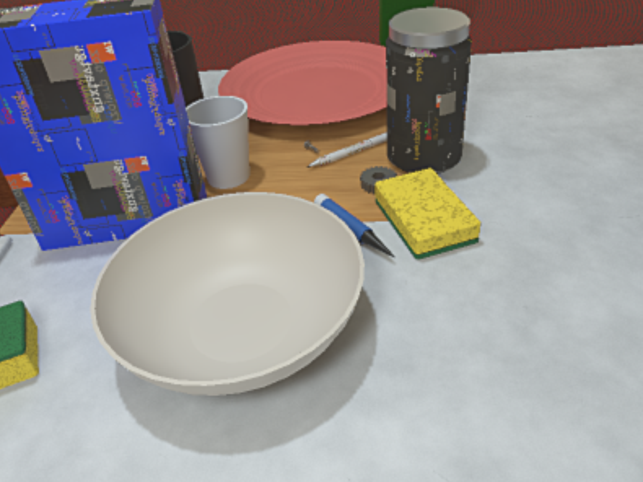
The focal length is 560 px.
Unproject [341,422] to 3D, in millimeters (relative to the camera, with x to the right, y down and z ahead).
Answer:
(13, 118, 376)

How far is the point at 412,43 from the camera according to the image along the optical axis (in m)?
0.497

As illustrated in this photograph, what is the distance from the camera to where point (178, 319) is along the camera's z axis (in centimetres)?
44.8

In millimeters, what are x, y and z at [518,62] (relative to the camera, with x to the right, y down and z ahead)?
(279, -253, 783)

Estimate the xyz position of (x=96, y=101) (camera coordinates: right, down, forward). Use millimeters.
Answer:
(-183, -114, 450)

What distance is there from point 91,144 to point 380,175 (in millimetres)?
278

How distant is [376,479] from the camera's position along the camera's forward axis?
0.346 metres

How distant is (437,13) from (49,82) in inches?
13.76

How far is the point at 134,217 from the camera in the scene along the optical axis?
1.727 feet

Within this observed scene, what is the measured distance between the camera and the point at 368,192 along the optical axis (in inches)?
22.36

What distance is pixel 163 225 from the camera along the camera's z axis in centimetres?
46.9

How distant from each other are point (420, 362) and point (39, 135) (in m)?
0.356

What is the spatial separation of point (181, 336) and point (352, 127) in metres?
0.351

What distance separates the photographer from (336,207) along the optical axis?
52.9 centimetres

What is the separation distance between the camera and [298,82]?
30.68 inches

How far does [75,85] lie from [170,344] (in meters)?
0.218

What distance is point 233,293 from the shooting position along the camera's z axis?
46.8 cm
